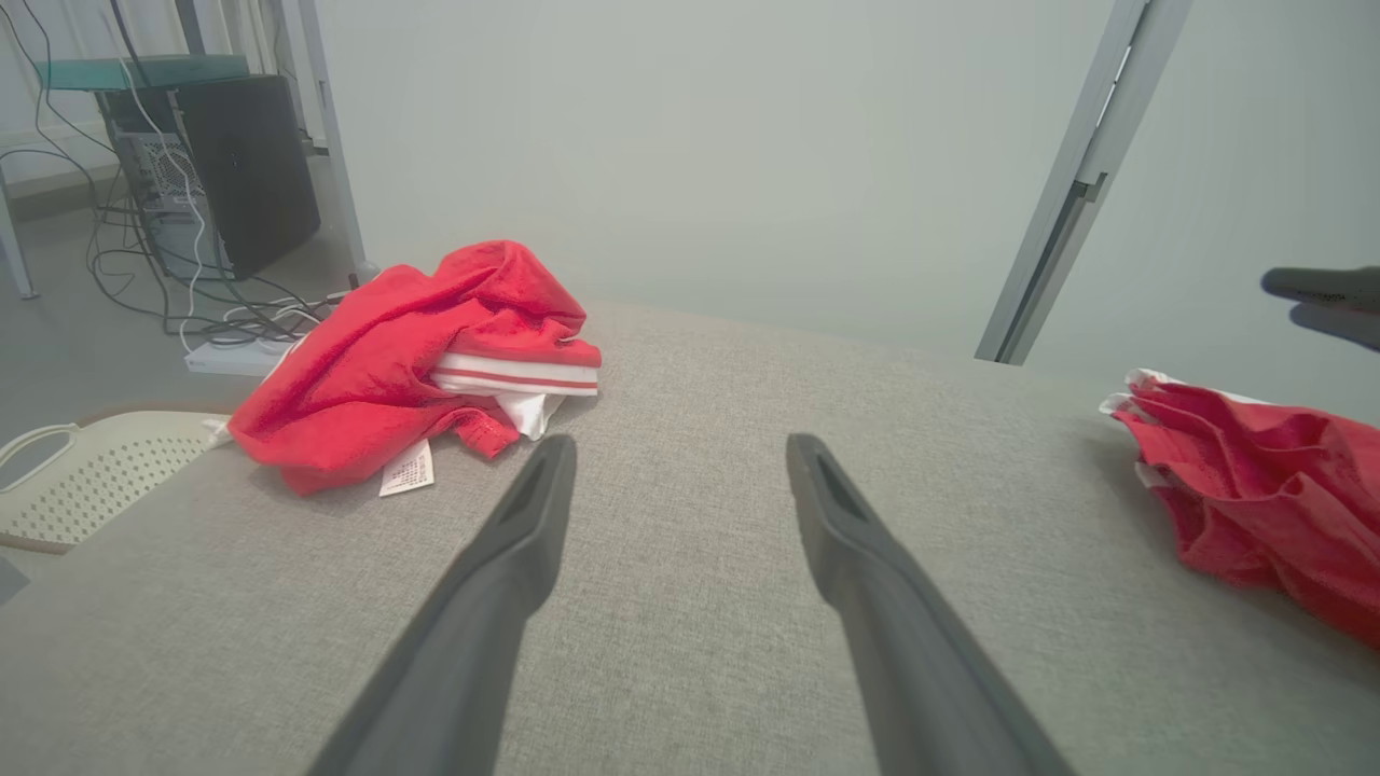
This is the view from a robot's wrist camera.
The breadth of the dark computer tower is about forty-four centimetres.
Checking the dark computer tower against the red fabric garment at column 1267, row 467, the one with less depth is the red fabric garment.
